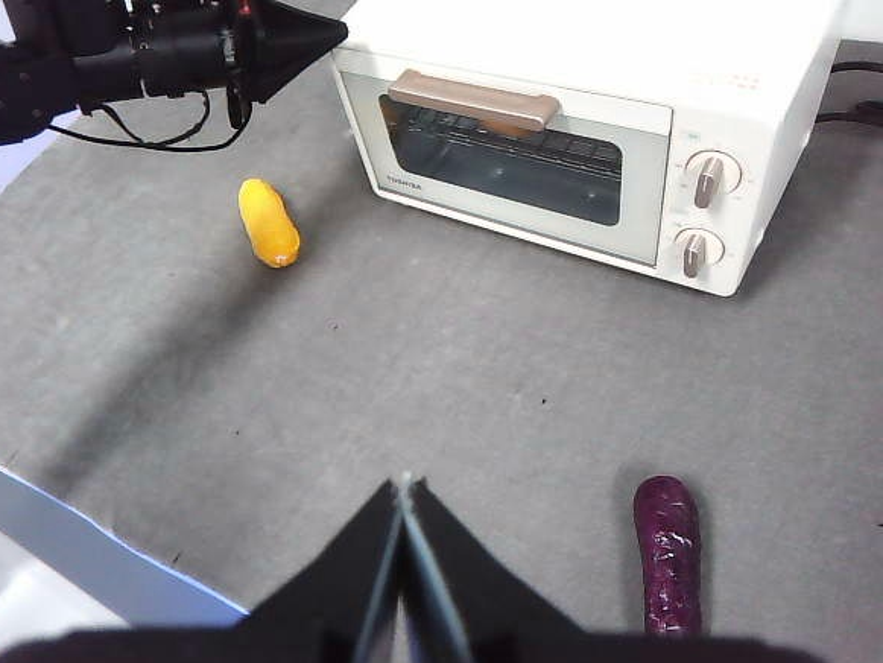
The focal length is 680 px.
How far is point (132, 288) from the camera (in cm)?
75.1
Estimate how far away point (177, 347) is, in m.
0.692
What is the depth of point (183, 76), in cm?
50.1
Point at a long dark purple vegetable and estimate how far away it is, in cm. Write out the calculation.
Position in the image: (664, 510)
Edge pixels: (641, 559), (700, 553)
Apparent span = √((700 - 641)² + (559 - 553)²) = 59 px
Physical span ≈ 3.8 cm
Depth = focal length × physical span / apparent span = 680 × 3.8 / 59 = 43.8 cm
